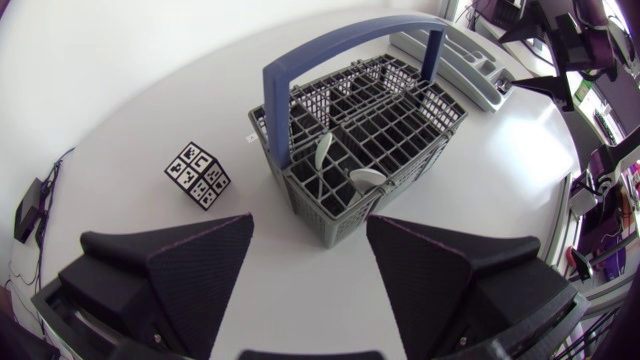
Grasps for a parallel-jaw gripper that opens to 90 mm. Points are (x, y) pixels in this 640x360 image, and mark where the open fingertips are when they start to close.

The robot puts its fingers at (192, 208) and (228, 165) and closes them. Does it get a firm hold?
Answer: Yes

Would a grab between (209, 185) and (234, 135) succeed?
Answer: No

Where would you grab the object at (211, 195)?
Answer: [[184, 204], [212, 152]]

